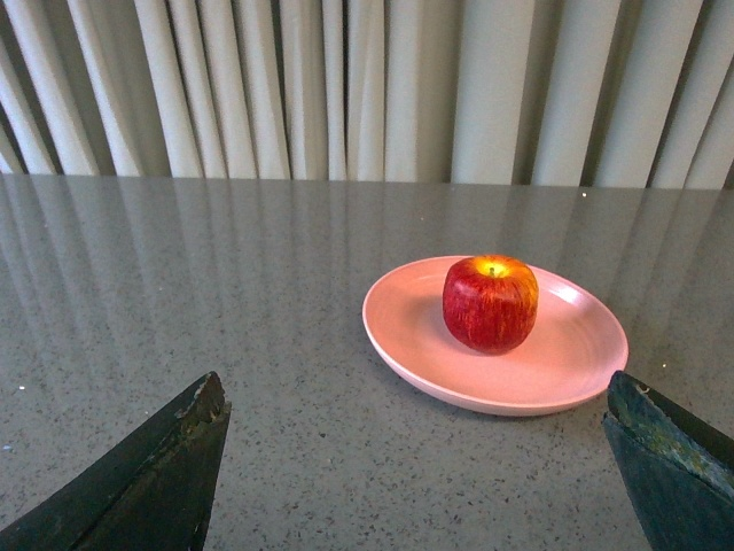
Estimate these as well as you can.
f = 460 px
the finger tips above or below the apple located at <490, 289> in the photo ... below
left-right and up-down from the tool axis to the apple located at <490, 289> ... 7.5 centimetres to the right, 9.1 centimetres down
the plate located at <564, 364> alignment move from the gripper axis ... 13.7 centimetres to the right, 15.1 centimetres down
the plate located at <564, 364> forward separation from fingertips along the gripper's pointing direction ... 18.3 centimetres
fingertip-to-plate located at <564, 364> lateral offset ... 13.7 centimetres to the right
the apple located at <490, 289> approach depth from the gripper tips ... 18.9 centimetres
